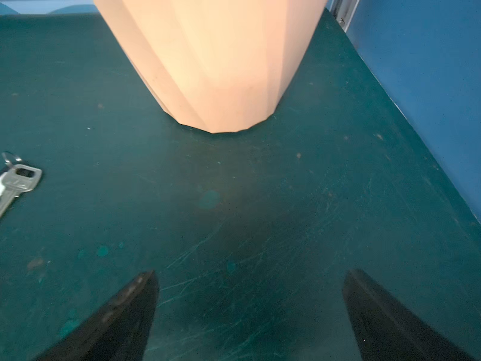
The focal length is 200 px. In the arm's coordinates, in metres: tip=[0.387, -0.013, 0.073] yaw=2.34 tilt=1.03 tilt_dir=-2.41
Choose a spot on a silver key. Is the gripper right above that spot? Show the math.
Silver key: at (22, 178)
Where the gripper would land: (248, 297)
Offset right in the picture ≈ -0.201 m
Offset up in the picture ≈ 0.082 m
Picture right, in the arm's axes = (cos(yaw), sin(yaw)) = (cos(2.34), sin(2.34)) = (-0.696, 0.718)
Picture up, in the arm's axes = (-sin(yaw), cos(yaw)) = (-0.718, -0.696)
Move = offset right * picture right + offset up * picture up = -0.201 * (-0.696, 0.718) + 0.082 * (-0.718, -0.696) = (0.081, -0.201) m
New position = tip + move = (0.387, -0.013) + (0.081, -0.201) = (0.468, -0.214) m
Distance to move = sqrt(0.081^2 + (-0.201)^2) = 0.217 m
Lined up (within 0.02 m)? 0.217 >= 0.02, so no
